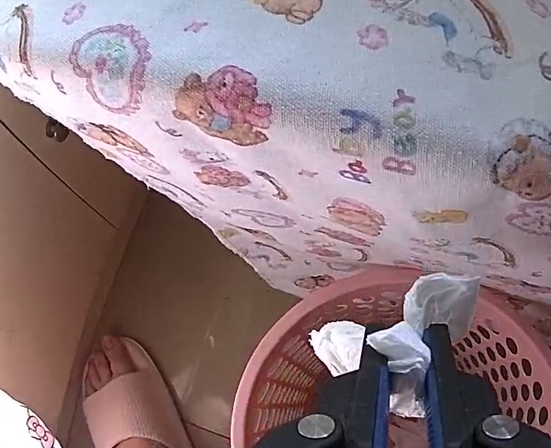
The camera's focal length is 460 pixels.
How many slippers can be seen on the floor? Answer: Just one.
Please identify which of the pink slipper at (x=126, y=408) and the point at (x=400, y=123) is nearest the camera. Answer: The point at (x=400, y=123) is the nearer one.
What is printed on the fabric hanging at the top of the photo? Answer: It has cartoon bears, hearts, rainbows, flowers and colourful lettering on it.
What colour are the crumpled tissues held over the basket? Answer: White.
need distance the point at (x=524, y=312) to the pink slipper at (x=126, y=408) Answer: 41 centimeters or so.
